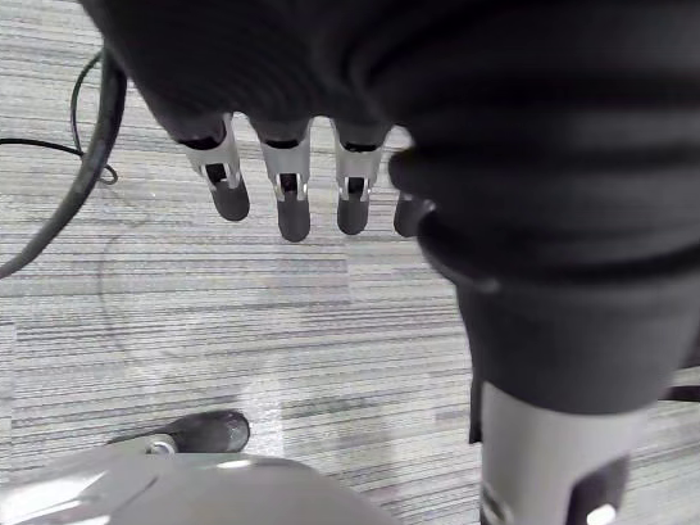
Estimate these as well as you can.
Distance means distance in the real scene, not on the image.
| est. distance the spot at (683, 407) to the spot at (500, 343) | 109 cm |
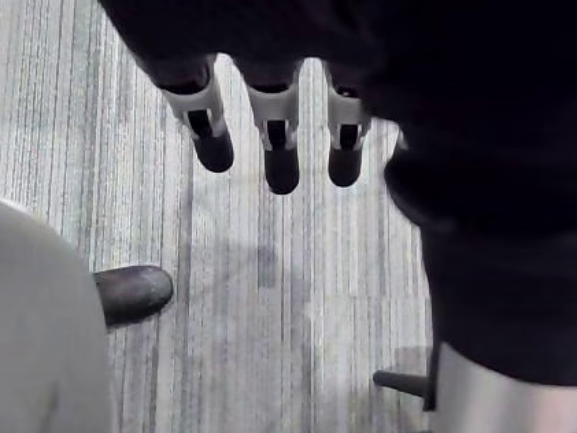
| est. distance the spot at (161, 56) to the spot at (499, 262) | 7 cm |
